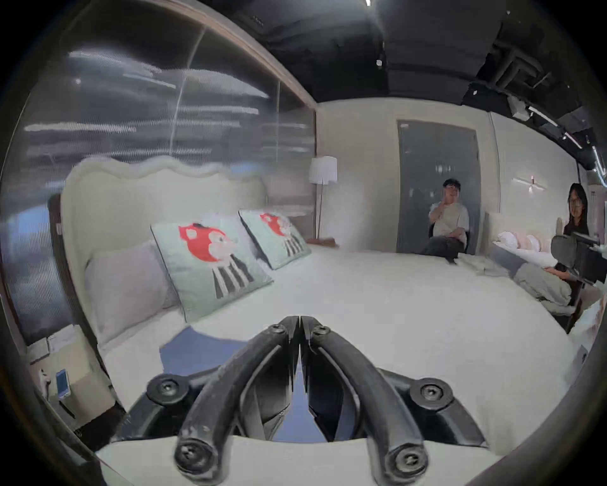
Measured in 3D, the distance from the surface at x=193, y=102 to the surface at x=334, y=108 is 2.61 meters.
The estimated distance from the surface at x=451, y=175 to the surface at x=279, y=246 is 2.83 meters.
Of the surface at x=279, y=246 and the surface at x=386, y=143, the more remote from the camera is the surface at x=386, y=143.
